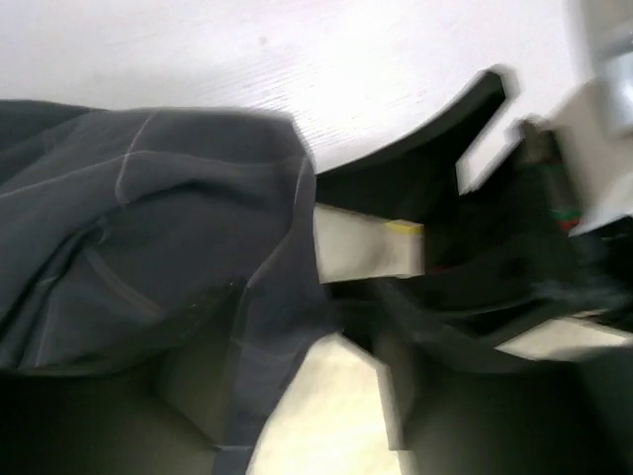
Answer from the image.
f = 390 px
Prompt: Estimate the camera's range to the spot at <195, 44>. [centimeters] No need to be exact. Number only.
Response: 29

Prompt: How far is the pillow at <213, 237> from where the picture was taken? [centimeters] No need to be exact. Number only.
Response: 27

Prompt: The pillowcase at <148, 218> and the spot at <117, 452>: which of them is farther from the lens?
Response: pillowcase at <148, 218>

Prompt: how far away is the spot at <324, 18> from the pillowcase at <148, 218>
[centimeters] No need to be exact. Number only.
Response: 21

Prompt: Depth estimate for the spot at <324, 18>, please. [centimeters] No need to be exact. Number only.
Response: 31

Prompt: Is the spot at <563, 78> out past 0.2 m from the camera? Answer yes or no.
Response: Yes.

